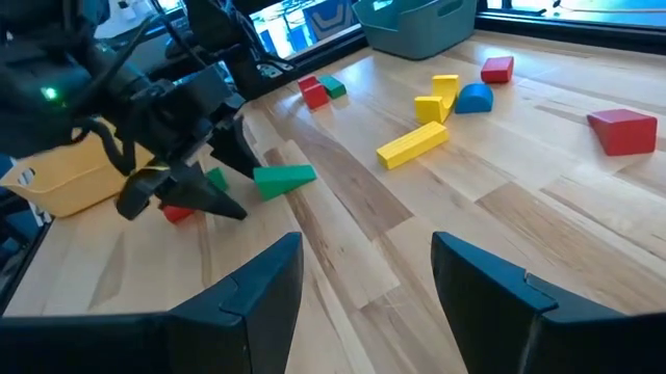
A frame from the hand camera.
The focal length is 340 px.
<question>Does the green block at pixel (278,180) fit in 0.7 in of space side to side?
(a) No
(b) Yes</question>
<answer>a</answer>
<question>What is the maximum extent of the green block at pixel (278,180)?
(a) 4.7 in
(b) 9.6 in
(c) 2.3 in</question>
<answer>c</answer>
